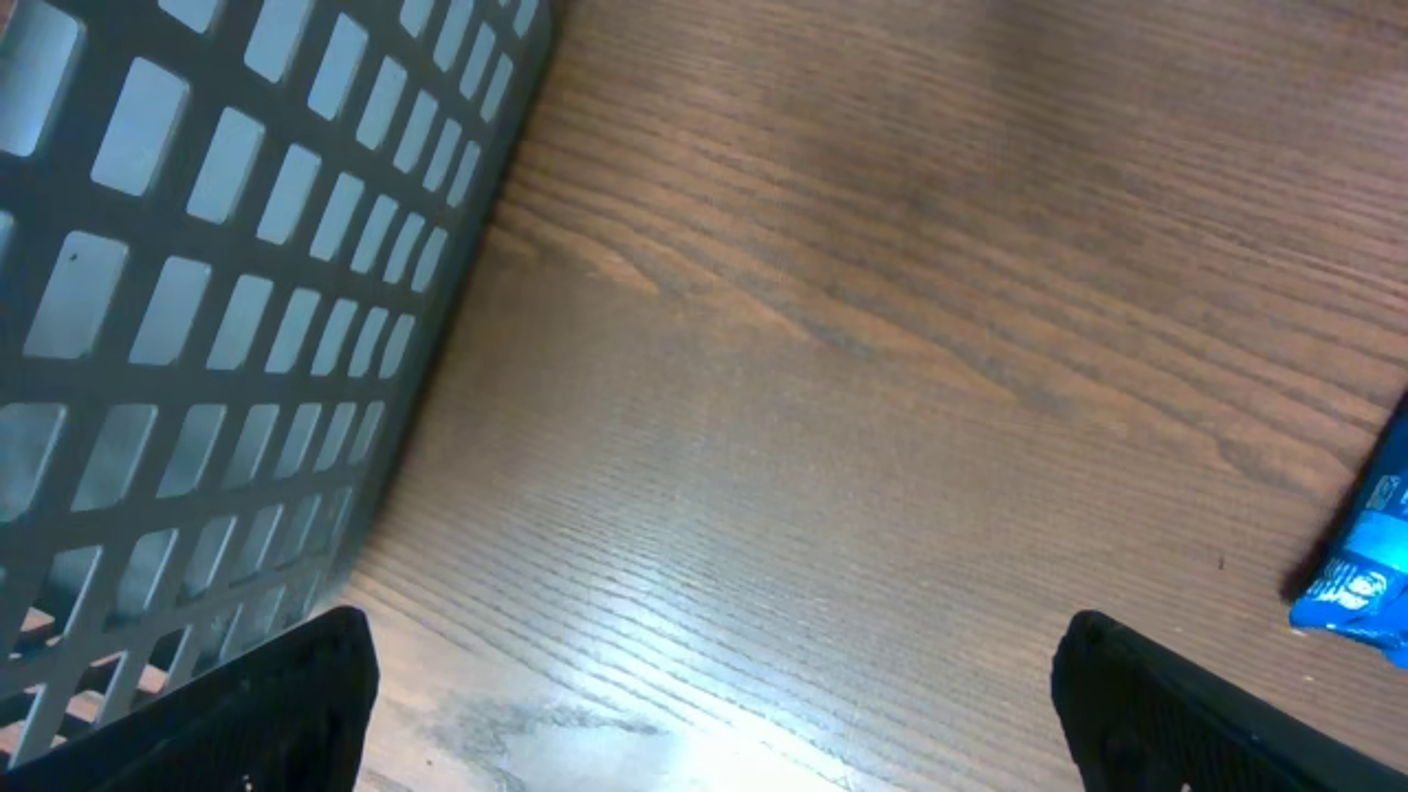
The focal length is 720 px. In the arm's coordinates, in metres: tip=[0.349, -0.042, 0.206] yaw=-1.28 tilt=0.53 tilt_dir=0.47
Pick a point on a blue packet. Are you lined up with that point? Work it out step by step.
Blue packet: pixel (1351, 603)
Spot straight below the gripper: (756, 507)
Gap right in the picture ≈ 0.225 m
Gap up in the picture ≈ -0.031 m
Picture right, in the arm's axes = (cos(yaw), sin(yaw)) = (cos(-1.28), sin(-1.28)) = (0.287, -0.958)
Picture up, in the arm's axes = (-sin(yaw), cos(yaw)) = (0.958, 0.287)
Move = gap right × picture right + gap up × picture up = 0.225 × (0.287, -0.958) + (-0.031) × (0.958, 0.287) = (0.035, -0.224) m
New position = tip + move = (0.349, -0.042) + (0.035, -0.224) = (0.384, -0.266) m
Distance to move = √(0.035² + (-0.224)²) = 0.227 m
Lined up (within 0.02 m)? 0.227 ≥ 0.02, so no
